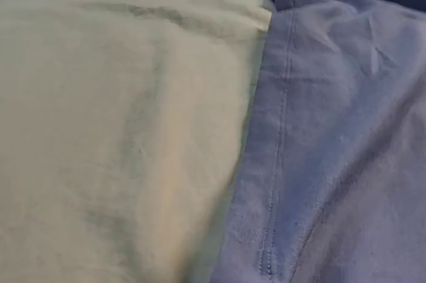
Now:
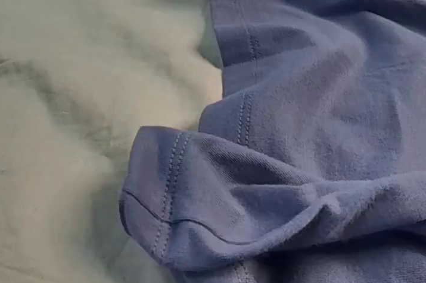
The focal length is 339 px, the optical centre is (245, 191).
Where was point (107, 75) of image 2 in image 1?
[217, 14]
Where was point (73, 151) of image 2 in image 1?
[207, 38]
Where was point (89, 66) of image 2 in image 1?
[203, 11]
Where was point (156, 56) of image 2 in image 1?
[244, 9]
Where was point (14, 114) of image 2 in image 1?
[159, 27]
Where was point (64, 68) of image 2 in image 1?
[187, 12]
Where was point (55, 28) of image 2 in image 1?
out of view
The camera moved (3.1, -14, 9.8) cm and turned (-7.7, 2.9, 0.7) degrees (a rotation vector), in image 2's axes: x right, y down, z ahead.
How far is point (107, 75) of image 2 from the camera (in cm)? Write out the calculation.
Match in image 1: (217, 14)
Lens distortion: too large to triangulate
Estimated depth ≈ 16.4 cm
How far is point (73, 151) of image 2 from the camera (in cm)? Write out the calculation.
Match in image 1: (207, 38)
Lens distortion: too large to triangulate
Estimated depth ≈ 13.8 cm
